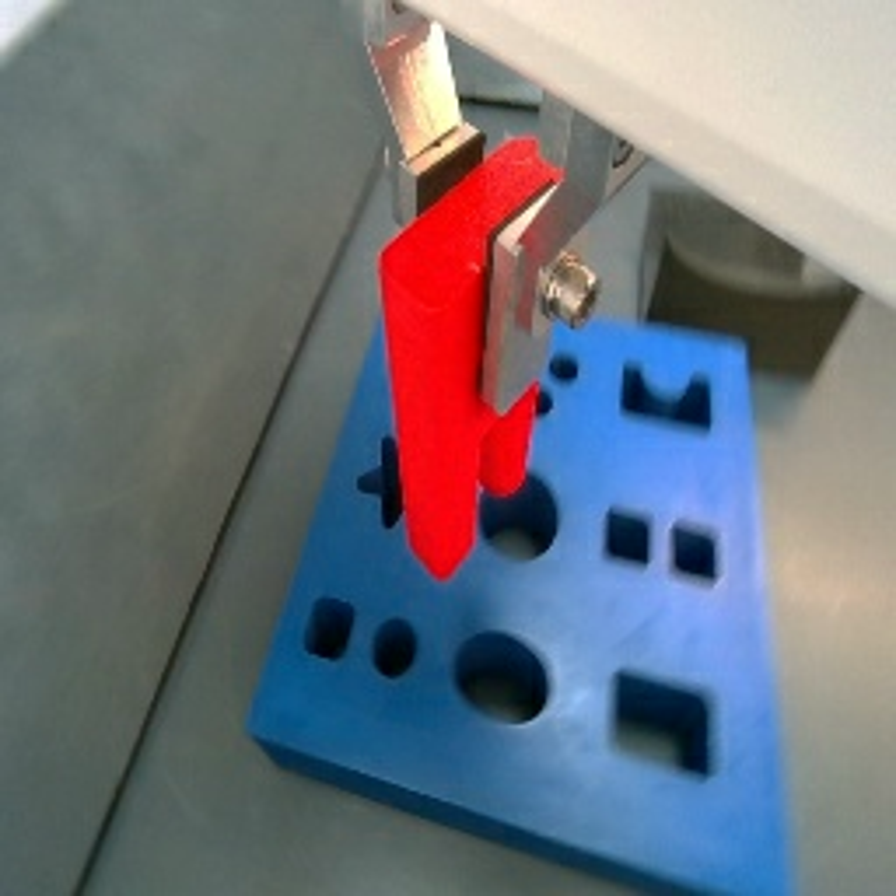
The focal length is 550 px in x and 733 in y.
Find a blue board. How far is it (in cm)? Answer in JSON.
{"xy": [593, 687], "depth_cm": 24.5}
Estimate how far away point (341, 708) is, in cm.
24.7
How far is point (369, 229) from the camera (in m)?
0.48
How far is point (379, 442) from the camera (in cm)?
31.3
